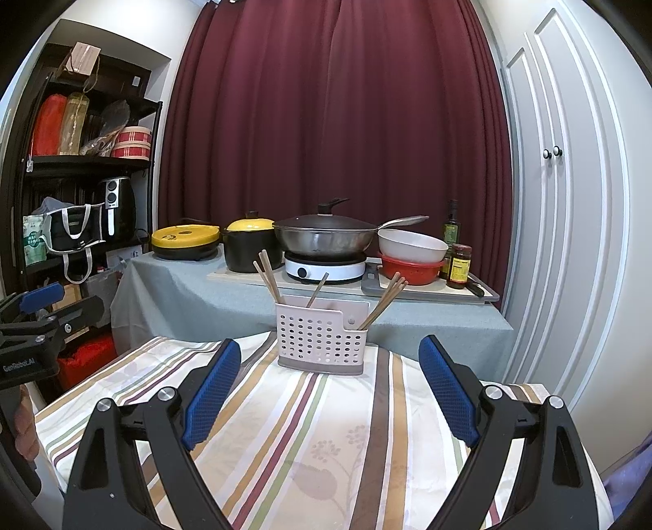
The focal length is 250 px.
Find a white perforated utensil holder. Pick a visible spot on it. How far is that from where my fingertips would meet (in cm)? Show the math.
Where the fingertips would meet: at (331, 343), depth ≈ 12.9 cm
White perforated utensil holder: at (320, 339), depth ≈ 48.5 cm
Forward = object depth - fingertip depth = 48.5 - 12.9 = 35.6 cm
Right of the fingertips ≈ -1.9 cm
Down from the fingertips ≈ 9.3 cm
Total distance = √(forward² + right² + down²) = √(35.6² + (-1.9)² + 9.3²) = 36.8 cm
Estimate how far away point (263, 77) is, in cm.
97.3
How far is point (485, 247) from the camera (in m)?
0.833
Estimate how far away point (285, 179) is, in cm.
111.4
